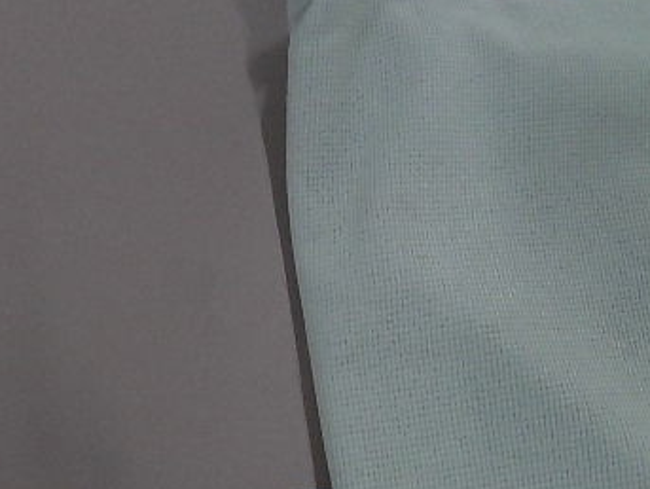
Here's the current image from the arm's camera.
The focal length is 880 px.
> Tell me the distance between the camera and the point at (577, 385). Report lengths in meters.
0.322
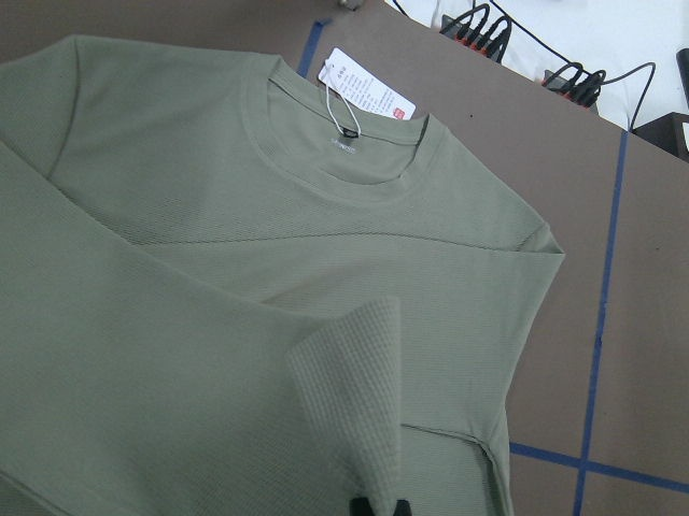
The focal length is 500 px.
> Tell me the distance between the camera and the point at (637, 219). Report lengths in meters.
0.603
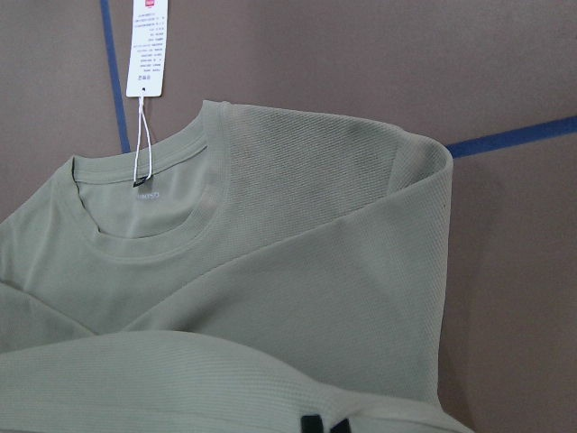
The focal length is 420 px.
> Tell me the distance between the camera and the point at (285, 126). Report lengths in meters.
0.326
